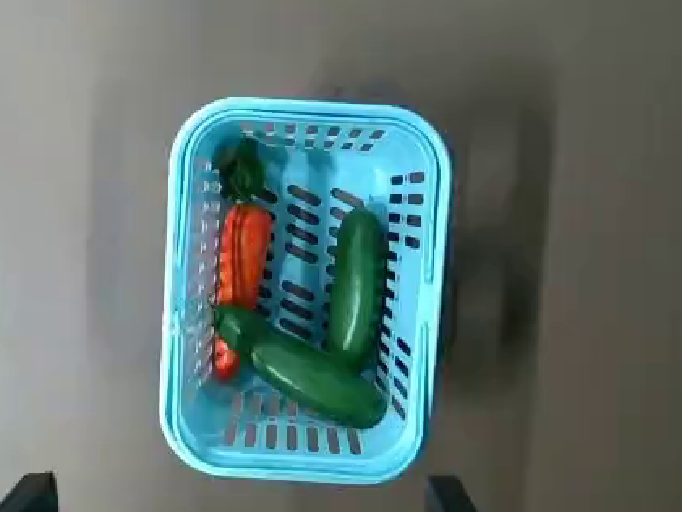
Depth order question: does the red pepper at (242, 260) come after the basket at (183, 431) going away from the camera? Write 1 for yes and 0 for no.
1
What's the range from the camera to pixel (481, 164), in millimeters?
606 millimetres
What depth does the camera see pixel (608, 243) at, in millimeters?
624 millimetres
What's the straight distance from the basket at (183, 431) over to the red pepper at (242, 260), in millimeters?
164 millimetres
